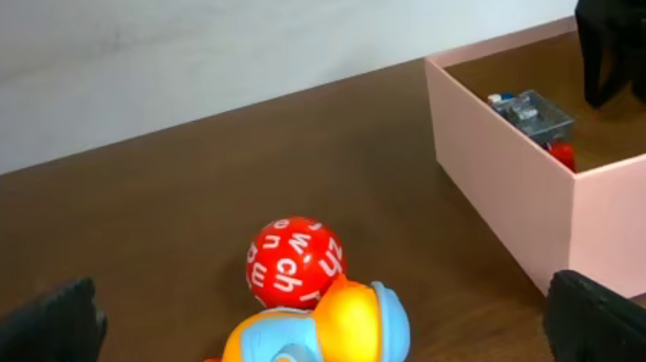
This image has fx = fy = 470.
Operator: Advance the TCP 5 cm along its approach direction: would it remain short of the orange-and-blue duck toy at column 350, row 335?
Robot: yep
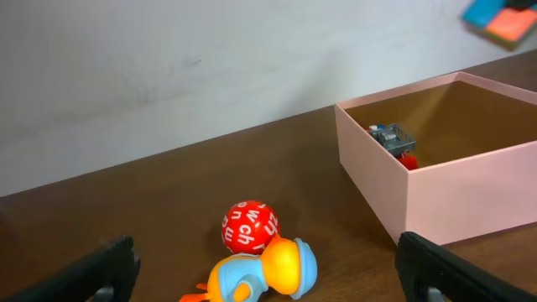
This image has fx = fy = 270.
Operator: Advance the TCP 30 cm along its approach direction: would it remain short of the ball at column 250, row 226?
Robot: nope
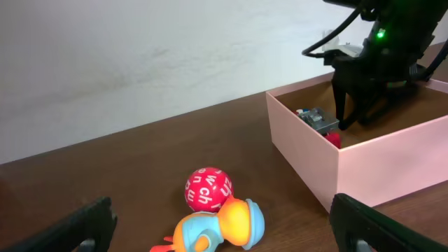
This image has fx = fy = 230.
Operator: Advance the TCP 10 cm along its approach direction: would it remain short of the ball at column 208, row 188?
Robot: yep
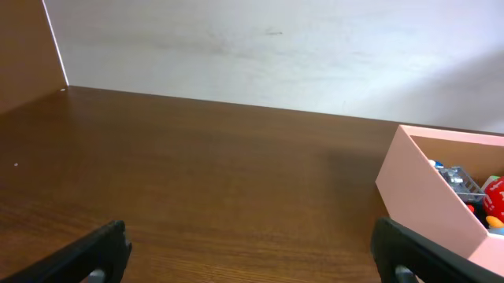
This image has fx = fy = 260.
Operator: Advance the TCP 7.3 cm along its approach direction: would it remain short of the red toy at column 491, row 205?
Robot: yep
